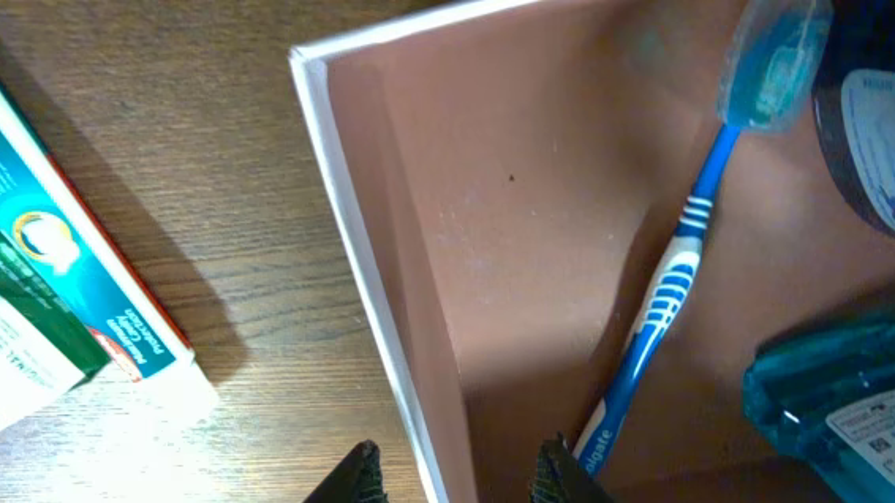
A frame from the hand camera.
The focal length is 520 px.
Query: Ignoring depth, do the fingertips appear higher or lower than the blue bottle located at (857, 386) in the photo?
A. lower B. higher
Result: A
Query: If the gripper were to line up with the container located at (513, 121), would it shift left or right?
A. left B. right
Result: B
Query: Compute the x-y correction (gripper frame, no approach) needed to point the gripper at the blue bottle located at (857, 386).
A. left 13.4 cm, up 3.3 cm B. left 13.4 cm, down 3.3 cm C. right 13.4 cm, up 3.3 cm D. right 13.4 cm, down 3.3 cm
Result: D
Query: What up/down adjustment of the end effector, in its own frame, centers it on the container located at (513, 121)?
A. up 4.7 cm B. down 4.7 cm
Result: A
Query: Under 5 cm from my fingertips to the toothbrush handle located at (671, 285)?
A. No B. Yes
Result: A
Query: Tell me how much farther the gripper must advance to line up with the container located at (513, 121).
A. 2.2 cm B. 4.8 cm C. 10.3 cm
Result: C
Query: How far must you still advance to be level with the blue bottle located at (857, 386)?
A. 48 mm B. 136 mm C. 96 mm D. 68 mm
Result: D
